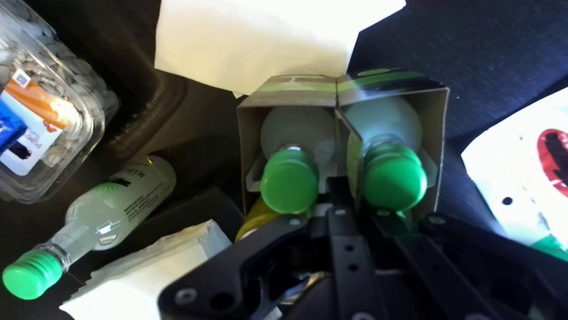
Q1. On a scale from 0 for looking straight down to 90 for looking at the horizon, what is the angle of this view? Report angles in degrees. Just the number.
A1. 23

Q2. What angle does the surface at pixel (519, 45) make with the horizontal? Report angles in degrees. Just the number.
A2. 0

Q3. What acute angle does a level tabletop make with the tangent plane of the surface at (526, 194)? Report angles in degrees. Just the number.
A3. 7

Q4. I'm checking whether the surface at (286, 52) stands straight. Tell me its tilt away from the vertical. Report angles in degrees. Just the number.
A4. 89

